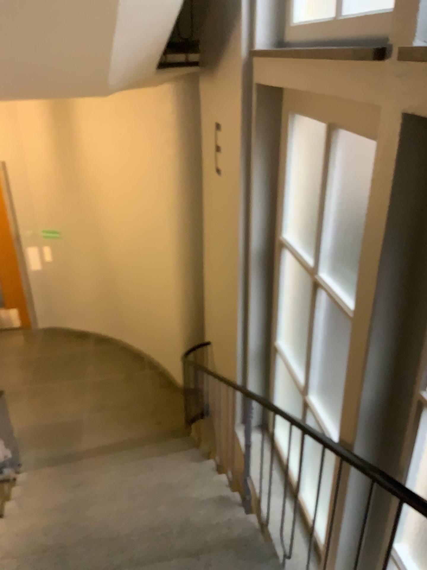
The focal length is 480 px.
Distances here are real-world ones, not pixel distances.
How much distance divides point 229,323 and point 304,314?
49.9 inches

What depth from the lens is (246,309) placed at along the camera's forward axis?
3.61 meters

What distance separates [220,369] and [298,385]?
52.6 inches

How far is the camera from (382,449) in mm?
2020

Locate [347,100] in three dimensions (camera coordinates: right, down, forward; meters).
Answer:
(0.54, -0.72, 1.95)

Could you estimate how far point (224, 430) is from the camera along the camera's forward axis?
3.53m

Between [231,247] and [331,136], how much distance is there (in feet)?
5.78

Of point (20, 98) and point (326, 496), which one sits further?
point (20, 98)

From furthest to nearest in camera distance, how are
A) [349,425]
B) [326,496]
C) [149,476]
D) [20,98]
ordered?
[149,476], [20,98], [326,496], [349,425]

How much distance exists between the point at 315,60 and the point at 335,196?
0.65 metres

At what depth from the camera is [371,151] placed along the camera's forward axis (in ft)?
7.05

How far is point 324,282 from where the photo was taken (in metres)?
2.60

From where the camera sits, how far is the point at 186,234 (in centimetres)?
488

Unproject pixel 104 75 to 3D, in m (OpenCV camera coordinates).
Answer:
(-0.74, -1.39, 3.29)

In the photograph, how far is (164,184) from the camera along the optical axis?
4922mm

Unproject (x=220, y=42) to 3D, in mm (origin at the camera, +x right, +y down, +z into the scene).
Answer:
(55, -1703, 3471)

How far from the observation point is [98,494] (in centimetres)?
355

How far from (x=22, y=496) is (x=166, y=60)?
3.63m

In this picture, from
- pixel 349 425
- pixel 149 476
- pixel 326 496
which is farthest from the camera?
pixel 149 476

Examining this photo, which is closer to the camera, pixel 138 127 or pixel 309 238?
pixel 309 238

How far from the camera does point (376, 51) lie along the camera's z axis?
1.50 meters

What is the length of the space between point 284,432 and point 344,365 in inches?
16.8

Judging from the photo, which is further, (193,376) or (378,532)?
(193,376)
